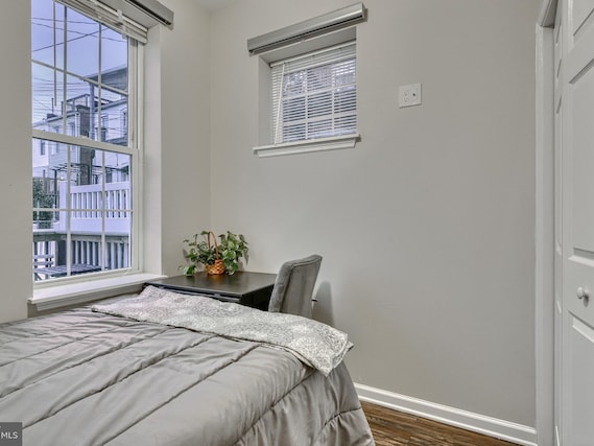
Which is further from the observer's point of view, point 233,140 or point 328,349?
point 233,140

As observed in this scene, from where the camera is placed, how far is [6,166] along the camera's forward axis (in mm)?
1554

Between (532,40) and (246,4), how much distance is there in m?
1.93

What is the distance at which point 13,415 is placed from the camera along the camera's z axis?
2.54 feet

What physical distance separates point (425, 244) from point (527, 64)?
3.45 feet

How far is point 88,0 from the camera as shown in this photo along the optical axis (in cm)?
200

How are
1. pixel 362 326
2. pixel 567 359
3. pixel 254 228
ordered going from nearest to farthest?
pixel 567 359 < pixel 362 326 < pixel 254 228

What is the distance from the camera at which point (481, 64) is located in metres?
1.88

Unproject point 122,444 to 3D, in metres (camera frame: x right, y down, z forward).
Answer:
(-0.36, 0.46, 0.70)

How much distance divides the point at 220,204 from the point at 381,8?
1749 mm

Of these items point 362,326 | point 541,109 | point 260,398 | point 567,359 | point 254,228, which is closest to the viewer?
point 260,398

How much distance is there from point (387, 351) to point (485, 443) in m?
0.63

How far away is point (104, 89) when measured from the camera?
222cm

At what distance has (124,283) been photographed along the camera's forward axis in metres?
2.10

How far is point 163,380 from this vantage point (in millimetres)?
961

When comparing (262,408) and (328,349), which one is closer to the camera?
(262,408)

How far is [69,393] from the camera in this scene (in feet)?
2.86

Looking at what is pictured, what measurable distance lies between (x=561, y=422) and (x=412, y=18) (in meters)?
2.12

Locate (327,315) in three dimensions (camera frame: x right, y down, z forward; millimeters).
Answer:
(200, 625, 2304)

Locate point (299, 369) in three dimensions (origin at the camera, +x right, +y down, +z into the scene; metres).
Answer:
(0.01, 0.50, 1.17)

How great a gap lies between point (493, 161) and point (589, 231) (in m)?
1.04

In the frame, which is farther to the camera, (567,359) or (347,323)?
(347,323)

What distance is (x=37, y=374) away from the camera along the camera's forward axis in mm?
972
